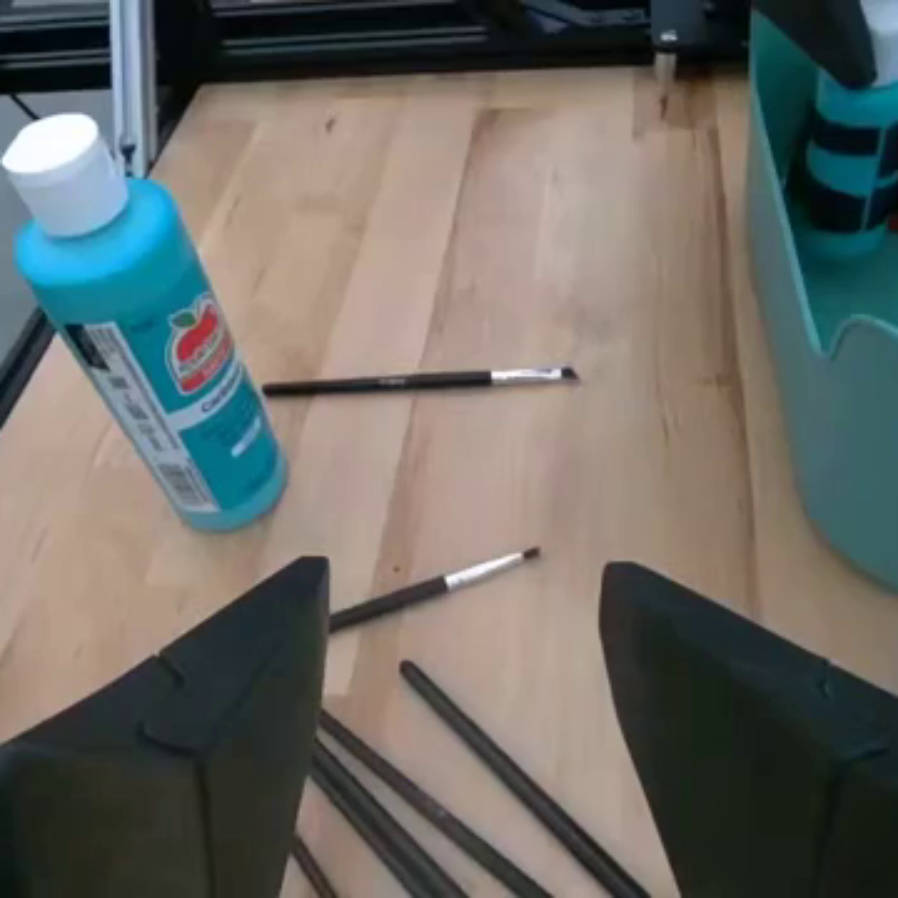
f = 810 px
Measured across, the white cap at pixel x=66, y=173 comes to 1.1 inches.
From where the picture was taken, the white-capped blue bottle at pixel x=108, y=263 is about 8.9 inches away.
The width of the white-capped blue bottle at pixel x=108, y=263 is 1.8 inches.
